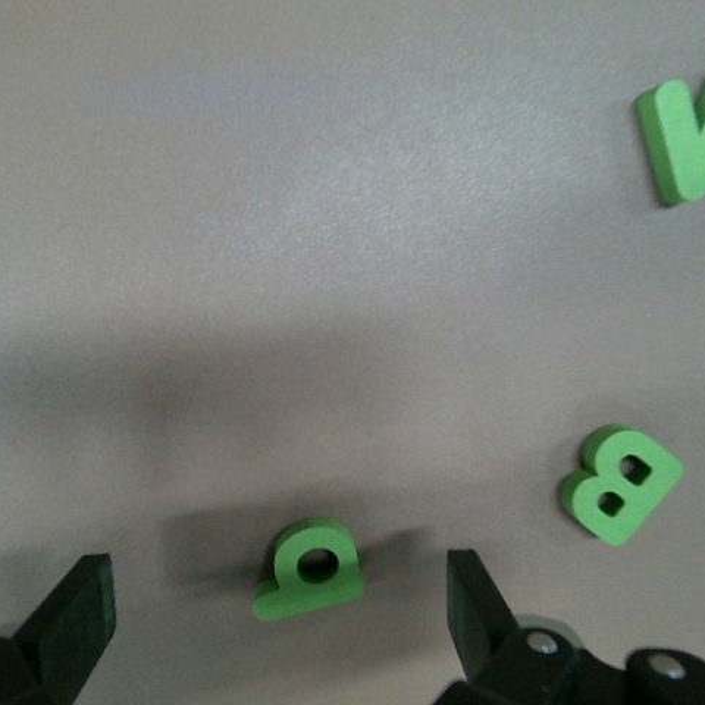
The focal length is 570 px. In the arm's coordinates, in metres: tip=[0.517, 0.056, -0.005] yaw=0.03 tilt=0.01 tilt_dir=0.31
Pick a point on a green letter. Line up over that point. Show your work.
Green letter: pixel (313, 570)
Going straight down, the gripper lands at: (281, 561)
Offset right in the picture ≈ 0.009 m
Offset up in the picture ≈ -0.003 m
Picture right, in the arm's axes = (cos(yaw), sin(yaw)) = (cos(0.03), sin(0.03)) = (1.000, 0.030)
Picture up, in the arm's axes = (-sin(yaw), cos(yaw)) = (-0.030, 1.000)
Move = offset right * picture right + offset up * picture up = 0.009 * (1.000, 0.030) + (-0.003) * (-0.030, 1.000) = (0.009, -0.003) m
Goal = tip + move = (0.517, 0.056) + (0.009, -0.003) = (0.526, 0.053) m
Length of the move = sqrt(0.009^2 + (-0.003)^2) = 0.009 m
Lined up to begin with (within 0.02 m)? 0.009 < 0.02, so yes
